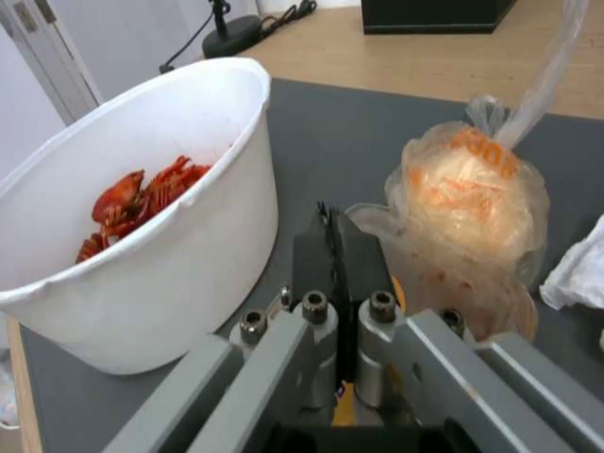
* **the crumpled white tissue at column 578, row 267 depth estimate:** 0.16 m.
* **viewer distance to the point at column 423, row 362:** 0.07 m.
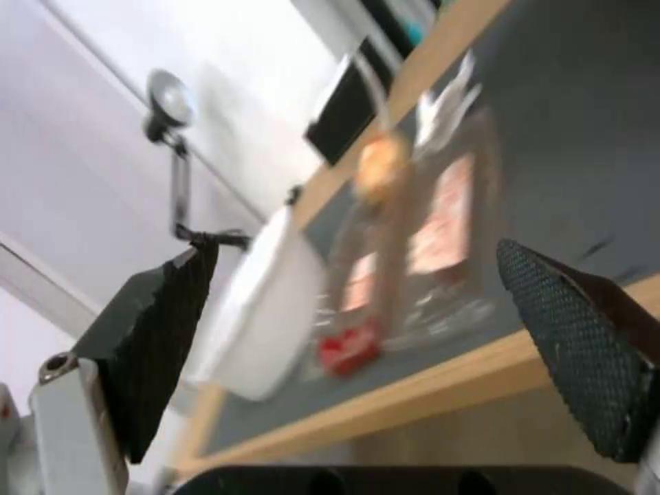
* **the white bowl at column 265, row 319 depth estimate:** 0.41 m.
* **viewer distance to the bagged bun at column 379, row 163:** 0.44 m.
